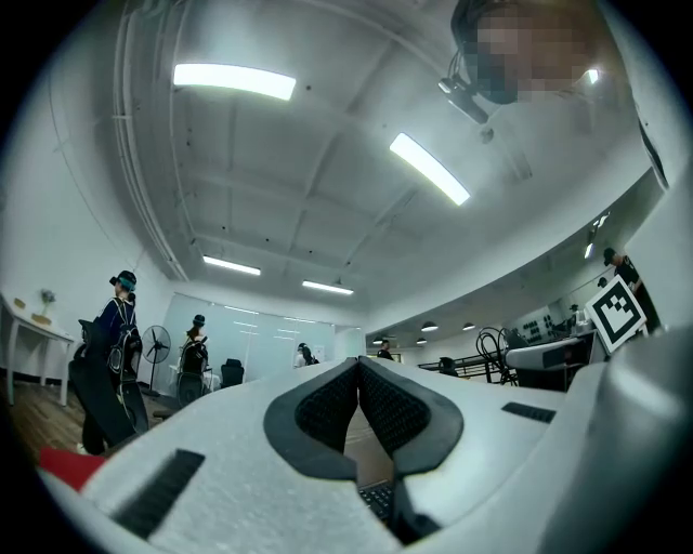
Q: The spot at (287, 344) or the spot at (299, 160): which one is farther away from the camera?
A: the spot at (287, 344)
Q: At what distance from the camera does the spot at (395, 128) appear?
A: 169 cm
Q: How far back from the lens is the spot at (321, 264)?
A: 409 cm
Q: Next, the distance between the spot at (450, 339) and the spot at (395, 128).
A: 822 cm
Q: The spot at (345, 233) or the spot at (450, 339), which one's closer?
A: the spot at (345, 233)
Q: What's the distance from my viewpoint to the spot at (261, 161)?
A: 208 cm
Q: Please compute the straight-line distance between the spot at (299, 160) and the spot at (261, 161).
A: 63 cm
